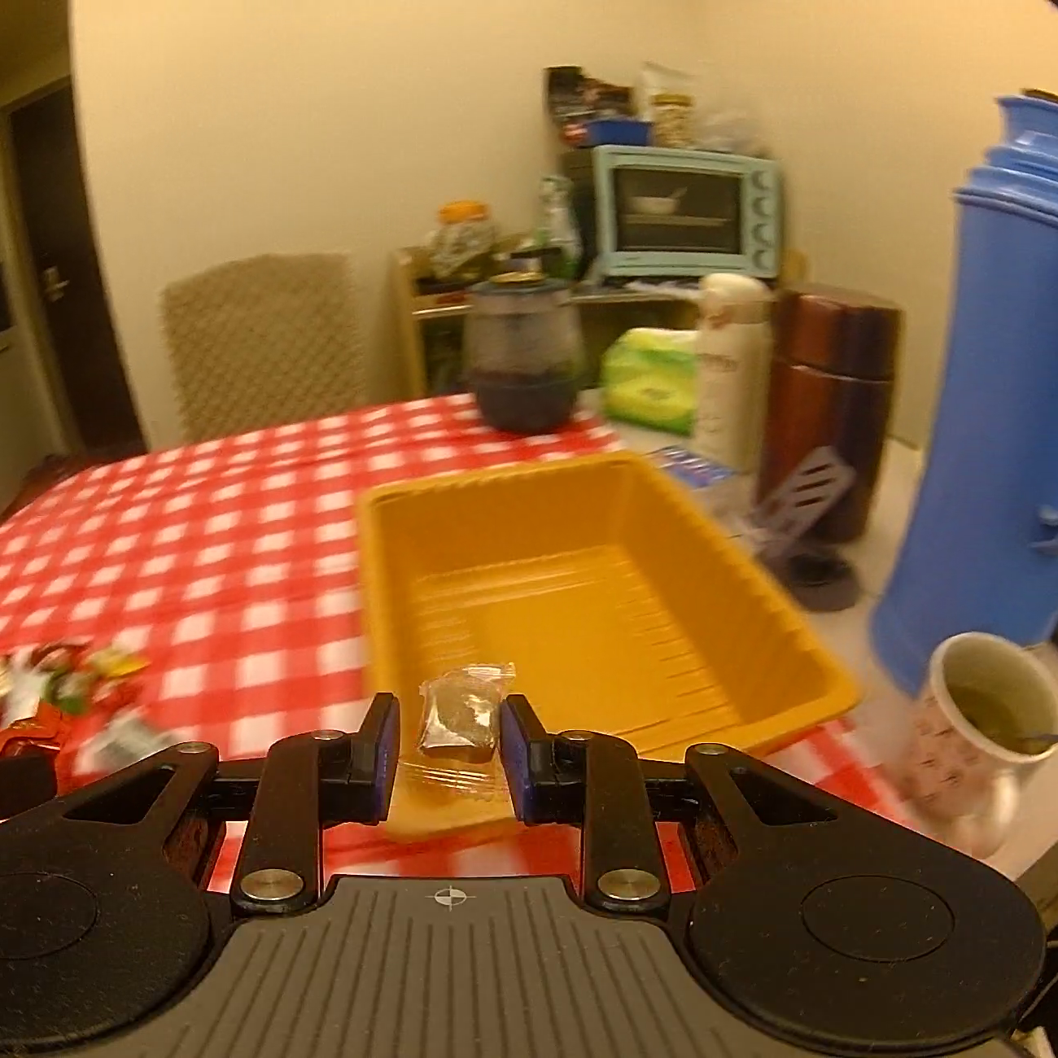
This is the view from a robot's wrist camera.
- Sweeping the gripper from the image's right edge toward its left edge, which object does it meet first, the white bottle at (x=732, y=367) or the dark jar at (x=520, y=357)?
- the white bottle
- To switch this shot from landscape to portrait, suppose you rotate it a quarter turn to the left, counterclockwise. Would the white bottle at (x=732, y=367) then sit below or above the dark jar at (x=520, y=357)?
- above
